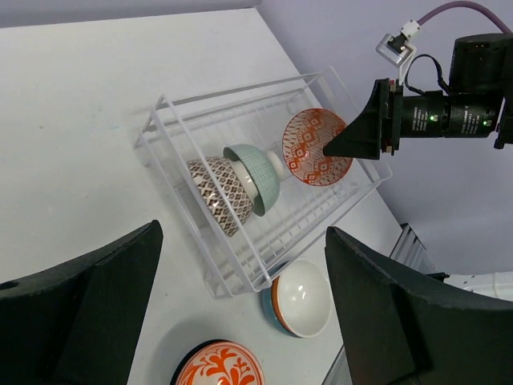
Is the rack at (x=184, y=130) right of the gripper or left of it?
Left
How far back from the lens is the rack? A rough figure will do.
36 centimetres
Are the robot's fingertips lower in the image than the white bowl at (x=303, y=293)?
No
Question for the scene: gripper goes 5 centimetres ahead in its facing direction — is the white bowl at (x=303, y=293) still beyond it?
Yes
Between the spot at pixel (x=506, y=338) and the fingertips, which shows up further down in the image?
The spot at pixel (x=506, y=338)
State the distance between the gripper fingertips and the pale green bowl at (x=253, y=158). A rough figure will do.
27 centimetres
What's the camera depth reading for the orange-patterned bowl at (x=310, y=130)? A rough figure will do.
47 centimetres
